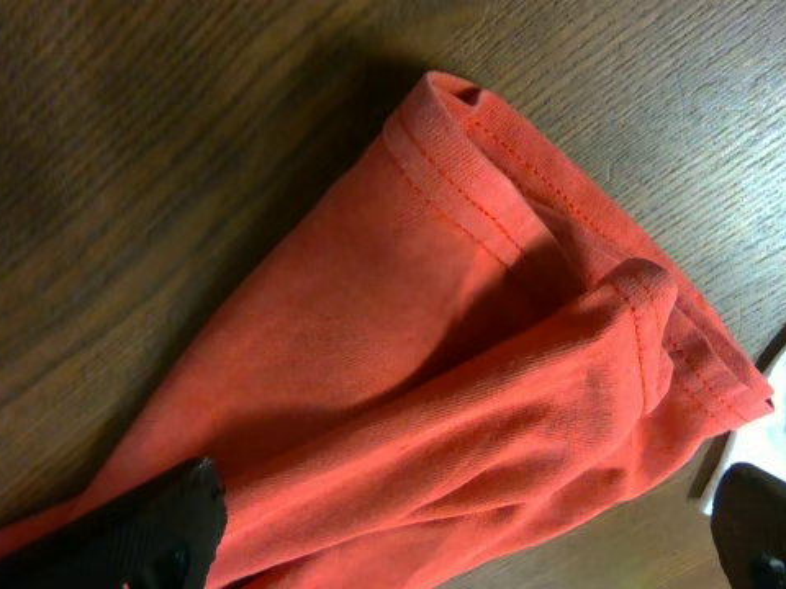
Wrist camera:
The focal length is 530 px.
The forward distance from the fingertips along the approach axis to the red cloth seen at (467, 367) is 0.054m.
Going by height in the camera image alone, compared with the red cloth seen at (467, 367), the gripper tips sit lower.
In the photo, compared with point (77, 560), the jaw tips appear higher.
